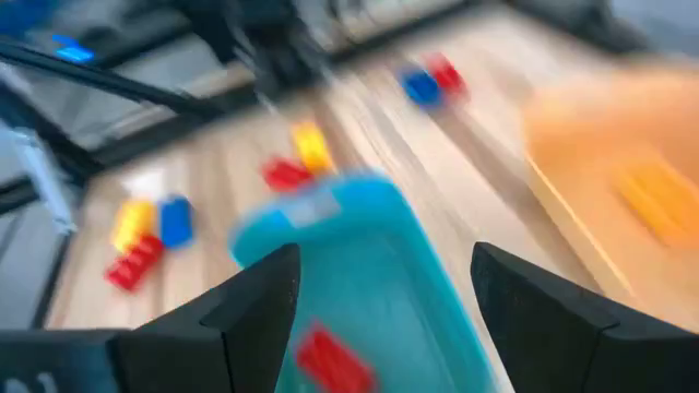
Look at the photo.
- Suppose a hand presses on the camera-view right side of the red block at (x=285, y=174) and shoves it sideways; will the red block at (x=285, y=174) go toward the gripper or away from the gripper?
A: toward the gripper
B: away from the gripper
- B
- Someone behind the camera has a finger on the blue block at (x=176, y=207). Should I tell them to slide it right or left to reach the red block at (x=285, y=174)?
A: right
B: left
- A
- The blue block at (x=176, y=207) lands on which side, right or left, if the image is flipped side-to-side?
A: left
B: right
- B
